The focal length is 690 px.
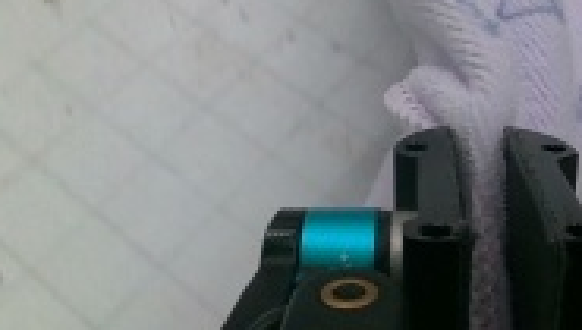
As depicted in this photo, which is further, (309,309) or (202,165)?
(202,165)

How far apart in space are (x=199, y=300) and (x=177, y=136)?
46 mm

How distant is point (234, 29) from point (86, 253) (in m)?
0.07

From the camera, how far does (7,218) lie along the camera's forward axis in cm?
18.2

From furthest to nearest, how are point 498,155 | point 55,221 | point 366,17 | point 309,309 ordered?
point 366,17, point 55,221, point 498,155, point 309,309

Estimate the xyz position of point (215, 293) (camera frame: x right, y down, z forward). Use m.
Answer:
(-0.017, 0.030, 0.167)

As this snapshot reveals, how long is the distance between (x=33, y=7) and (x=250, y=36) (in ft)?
0.21

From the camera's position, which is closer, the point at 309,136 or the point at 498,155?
the point at 498,155

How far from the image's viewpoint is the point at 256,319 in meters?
0.08

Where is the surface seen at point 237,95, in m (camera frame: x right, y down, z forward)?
(-0.014, -0.019, 0.194)

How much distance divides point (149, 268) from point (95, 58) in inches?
2.65

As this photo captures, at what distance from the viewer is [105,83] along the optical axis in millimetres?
200

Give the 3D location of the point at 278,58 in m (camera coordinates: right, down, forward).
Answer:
(-0.003, -0.031, 0.199)

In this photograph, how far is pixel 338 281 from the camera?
7.4 centimetres

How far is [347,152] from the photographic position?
18.2cm

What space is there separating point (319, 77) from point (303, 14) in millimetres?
24

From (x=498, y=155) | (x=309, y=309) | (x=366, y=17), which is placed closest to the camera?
(x=309, y=309)

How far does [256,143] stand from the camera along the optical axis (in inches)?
7.31

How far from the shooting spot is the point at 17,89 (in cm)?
20.2

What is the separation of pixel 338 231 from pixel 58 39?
0.487 ft

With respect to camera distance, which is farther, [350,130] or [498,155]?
[350,130]

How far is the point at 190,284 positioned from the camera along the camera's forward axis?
0.17 metres

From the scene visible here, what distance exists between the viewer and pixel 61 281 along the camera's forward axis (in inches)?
6.80
